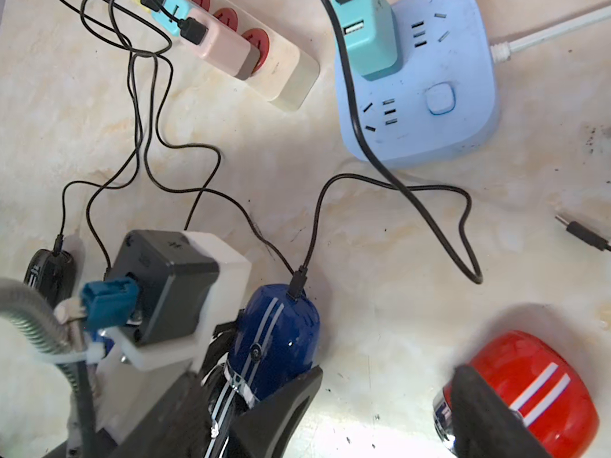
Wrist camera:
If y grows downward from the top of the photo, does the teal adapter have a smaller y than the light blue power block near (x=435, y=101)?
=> yes
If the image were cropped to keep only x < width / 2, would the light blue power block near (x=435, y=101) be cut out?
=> yes
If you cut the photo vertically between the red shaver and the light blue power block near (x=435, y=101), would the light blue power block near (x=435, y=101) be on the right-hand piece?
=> no
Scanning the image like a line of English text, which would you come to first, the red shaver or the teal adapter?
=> the teal adapter
